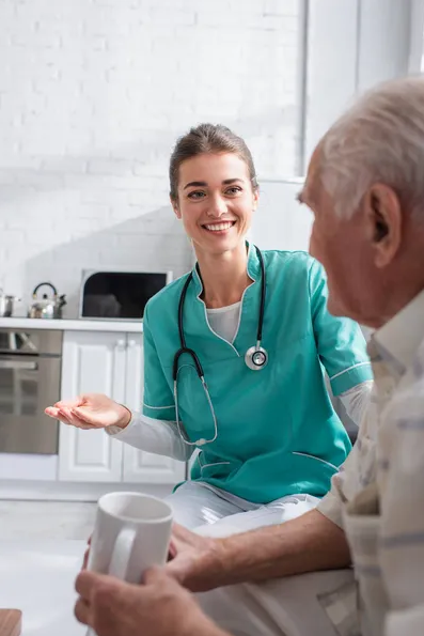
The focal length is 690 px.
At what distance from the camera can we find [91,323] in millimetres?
3436

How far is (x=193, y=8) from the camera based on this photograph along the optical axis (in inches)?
167

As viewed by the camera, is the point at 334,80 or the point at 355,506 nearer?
the point at 355,506

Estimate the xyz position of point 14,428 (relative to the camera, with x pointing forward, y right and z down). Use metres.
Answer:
(3.46, -0.98, 0.55)

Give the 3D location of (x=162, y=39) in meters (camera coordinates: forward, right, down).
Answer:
(4.24, -0.30, -1.70)

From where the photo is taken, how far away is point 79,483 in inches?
138

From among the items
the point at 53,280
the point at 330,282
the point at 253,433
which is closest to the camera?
the point at 330,282

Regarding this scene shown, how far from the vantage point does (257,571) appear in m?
0.96

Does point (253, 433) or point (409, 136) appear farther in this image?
point (253, 433)

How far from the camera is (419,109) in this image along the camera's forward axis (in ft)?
2.27

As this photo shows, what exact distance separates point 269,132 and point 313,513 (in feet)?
11.7

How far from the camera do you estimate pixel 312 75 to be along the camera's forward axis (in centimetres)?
425

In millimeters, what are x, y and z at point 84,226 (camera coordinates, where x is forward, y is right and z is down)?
(4204, -770, -556)

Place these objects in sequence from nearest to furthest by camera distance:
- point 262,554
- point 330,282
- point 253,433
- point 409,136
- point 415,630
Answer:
1. point 415,630
2. point 409,136
3. point 330,282
4. point 262,554
5. point 253,433

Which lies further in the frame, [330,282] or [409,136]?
[330,282]

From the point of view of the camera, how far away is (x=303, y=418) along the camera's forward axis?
1.51 m

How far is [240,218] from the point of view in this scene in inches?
64.9

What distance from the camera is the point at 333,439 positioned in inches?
60.0

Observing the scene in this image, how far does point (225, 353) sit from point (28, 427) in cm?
216

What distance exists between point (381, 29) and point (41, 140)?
219 cm

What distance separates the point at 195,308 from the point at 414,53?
3.15m

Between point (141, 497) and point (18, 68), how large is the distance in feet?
13.2

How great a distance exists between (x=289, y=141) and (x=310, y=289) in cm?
289
